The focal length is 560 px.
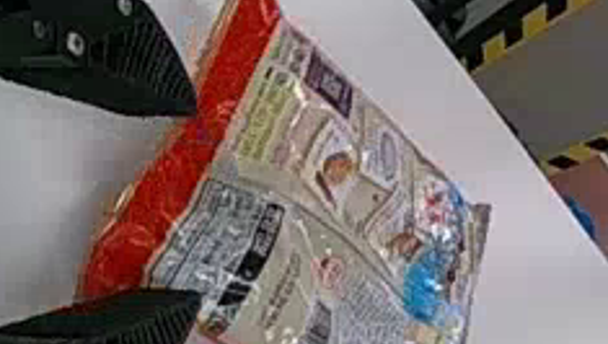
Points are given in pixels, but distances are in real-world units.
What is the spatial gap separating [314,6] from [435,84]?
15.2 centimetres

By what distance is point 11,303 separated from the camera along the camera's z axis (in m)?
0.229

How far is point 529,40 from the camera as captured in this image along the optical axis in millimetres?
2084

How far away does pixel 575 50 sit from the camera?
6.699 ft

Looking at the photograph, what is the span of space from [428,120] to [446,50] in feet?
0.376

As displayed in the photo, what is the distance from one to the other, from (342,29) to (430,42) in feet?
0.467

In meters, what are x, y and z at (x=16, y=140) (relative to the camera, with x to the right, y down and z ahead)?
(-0.119, -0.013, 0.253)

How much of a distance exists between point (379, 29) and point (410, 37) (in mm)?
48

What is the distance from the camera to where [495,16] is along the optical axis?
1338 mm

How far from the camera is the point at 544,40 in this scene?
2059 millimetres

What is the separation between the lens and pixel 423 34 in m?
0.526

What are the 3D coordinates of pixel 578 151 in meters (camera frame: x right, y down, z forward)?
(1.171, -0.092, 2.273)

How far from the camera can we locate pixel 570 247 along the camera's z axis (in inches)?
22.55

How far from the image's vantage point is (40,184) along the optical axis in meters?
0.253

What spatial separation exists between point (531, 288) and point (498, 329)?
0.262 feet

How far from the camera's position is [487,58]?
2191 mm

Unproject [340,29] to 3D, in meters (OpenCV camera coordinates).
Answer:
(0.028, -0.105, 0.422)
